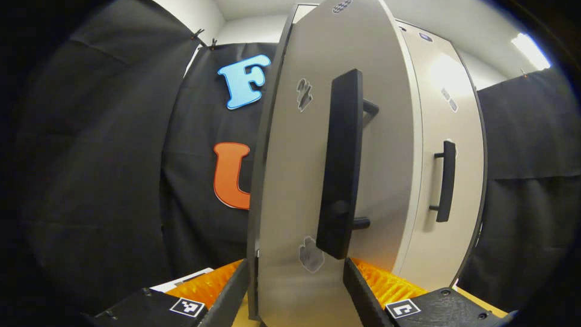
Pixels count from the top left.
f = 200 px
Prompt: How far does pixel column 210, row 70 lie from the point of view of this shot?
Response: 103.3 centimeters.

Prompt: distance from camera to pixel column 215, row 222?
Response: 90.5 centimeters.

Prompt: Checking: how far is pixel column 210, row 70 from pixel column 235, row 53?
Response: 22.2 centimeters.

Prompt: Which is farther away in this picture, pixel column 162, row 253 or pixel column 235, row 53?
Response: Pixel column 235, row 53.

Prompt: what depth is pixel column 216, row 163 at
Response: 95.5 centimeters.

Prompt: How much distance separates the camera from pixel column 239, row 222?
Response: 91.7 centimeters.

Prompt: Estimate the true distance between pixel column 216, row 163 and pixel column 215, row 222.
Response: 34.8 centimeters.

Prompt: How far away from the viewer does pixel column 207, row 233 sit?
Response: 89.3 centimeters.

